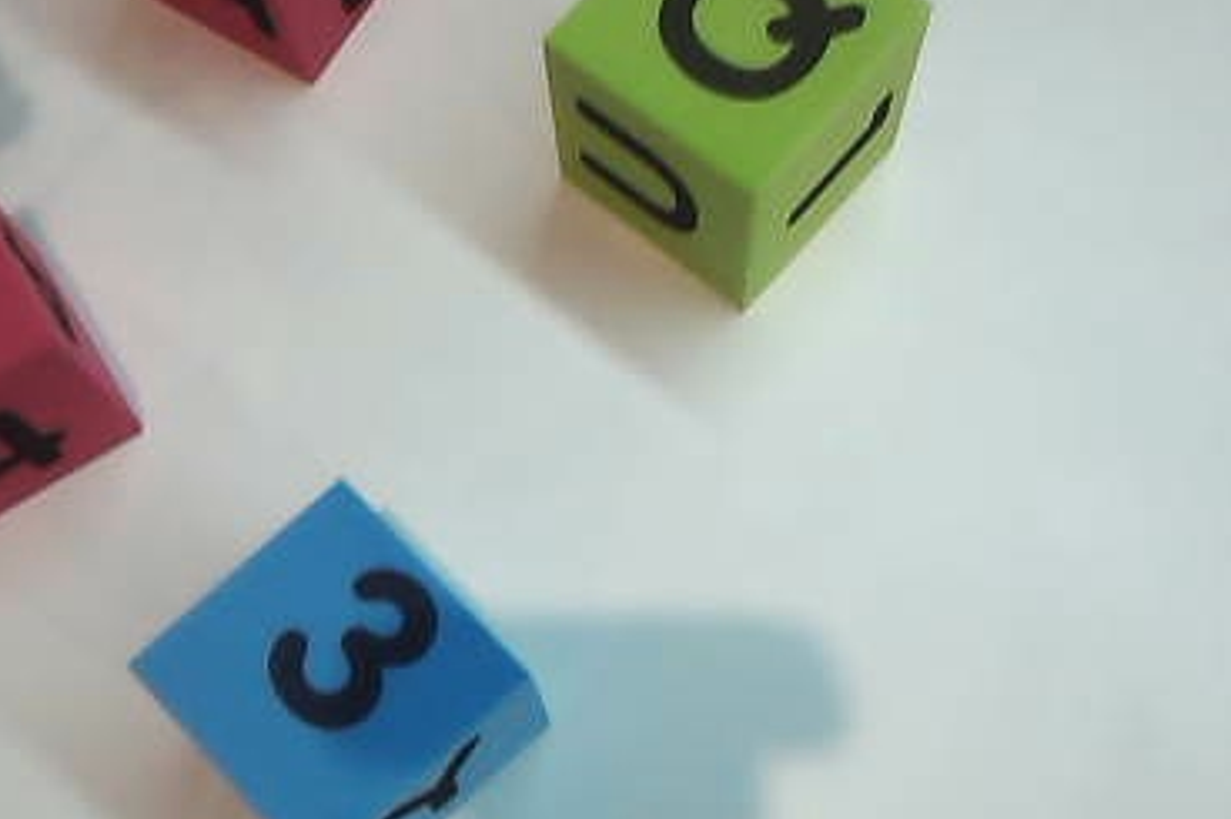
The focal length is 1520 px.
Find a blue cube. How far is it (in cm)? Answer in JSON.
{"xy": [336, 673], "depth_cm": 26.0}
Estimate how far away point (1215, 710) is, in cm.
29.6
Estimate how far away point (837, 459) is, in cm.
31.3
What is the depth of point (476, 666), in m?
0.258
